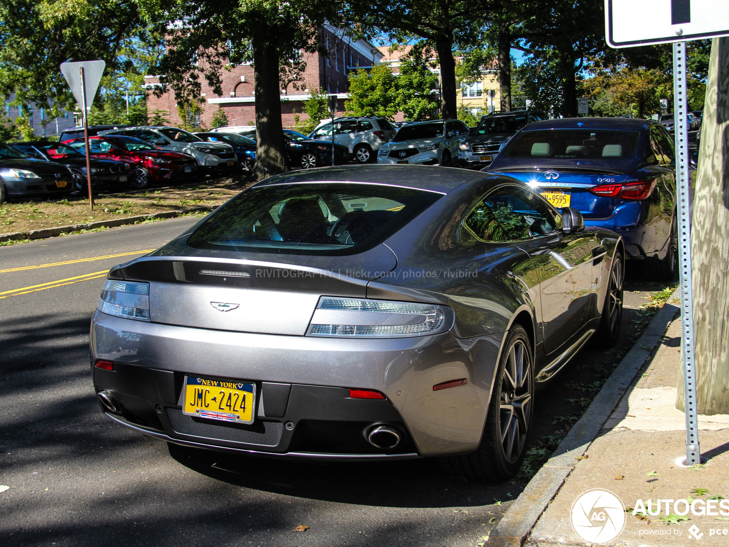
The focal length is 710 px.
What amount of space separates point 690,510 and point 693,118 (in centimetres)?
5791

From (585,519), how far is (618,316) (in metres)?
3.36

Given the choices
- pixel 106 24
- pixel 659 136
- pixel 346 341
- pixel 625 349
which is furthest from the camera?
pixel 106 24

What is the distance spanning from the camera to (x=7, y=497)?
336 cm

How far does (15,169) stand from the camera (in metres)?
16.0

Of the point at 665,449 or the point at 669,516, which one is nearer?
the point at 669,516

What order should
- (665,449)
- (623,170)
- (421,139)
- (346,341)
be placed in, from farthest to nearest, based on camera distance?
(421,139) → (623,170) → (665,449) → (346,341)

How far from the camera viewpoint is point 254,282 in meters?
3.06

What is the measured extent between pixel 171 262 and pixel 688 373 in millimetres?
2492

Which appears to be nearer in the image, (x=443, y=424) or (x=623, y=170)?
(x=443, y=424)

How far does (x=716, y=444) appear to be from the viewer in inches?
142

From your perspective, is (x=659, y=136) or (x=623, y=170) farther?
(x=659, y=136)

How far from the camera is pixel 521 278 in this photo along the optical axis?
3830 millimetres

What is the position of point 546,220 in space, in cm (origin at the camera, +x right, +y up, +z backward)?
(124, 36, -483)

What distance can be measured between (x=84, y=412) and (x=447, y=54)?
95.5 feet

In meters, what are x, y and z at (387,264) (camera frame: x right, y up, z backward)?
(0.10, 0.04, -3.15)

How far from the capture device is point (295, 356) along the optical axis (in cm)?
292

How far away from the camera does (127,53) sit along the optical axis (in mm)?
27215

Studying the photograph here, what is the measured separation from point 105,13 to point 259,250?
724 inches

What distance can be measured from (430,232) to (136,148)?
2002 centimetres

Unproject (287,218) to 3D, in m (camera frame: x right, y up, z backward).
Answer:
(-0.42, 0.30, -3.86)

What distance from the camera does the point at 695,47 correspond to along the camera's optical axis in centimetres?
6201

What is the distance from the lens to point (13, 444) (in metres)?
3.99
